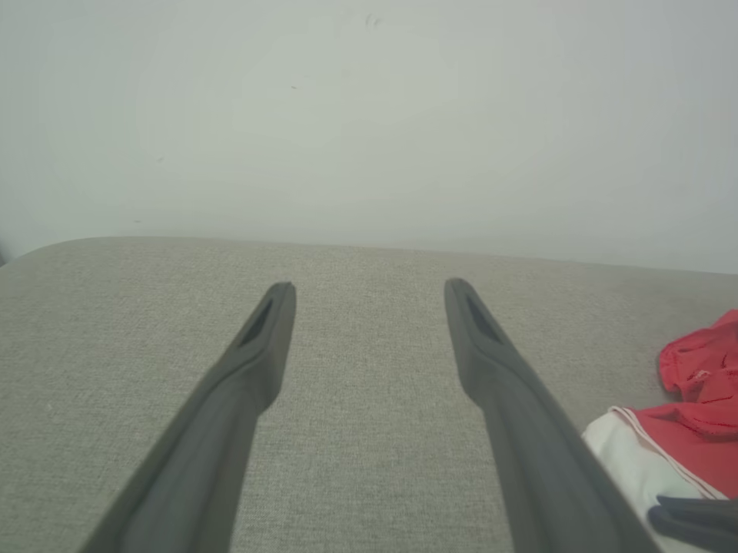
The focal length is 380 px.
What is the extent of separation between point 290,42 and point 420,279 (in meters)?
0.38

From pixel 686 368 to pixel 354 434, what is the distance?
0.26 metres

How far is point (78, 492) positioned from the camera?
0.21 metres

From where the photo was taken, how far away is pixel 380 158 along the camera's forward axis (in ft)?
1.94

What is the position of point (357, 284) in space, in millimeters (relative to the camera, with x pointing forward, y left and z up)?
(391, 13, -8)

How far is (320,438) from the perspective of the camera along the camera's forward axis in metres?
0.24

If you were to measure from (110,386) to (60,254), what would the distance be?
0.26 meters

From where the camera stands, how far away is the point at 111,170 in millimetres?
608

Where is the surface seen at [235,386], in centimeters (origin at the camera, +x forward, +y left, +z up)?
(7.2, 2.5, -2.0)

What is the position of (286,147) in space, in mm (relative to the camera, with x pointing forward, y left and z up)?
(584, 129, 201)

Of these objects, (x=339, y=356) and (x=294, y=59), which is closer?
(x=339, y=356)

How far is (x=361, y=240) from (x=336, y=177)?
11.8cm

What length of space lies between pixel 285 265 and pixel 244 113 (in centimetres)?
28.3

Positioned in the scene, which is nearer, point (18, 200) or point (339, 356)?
point (339, 356)

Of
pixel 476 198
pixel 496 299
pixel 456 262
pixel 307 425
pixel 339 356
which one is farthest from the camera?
pixel 476 198

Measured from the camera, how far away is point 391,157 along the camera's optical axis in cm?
58.9

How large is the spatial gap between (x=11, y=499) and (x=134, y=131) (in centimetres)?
53.1

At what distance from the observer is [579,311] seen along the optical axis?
37.2 centimetres

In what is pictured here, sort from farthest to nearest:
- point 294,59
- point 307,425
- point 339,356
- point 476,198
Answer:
1. point 476,198
2. point 294,59
3. point 339,356
4. point 307,425

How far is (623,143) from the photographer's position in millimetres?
573

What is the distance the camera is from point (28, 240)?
68.2 cm

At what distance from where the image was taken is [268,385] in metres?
0.08

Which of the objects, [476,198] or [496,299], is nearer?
[496,299]
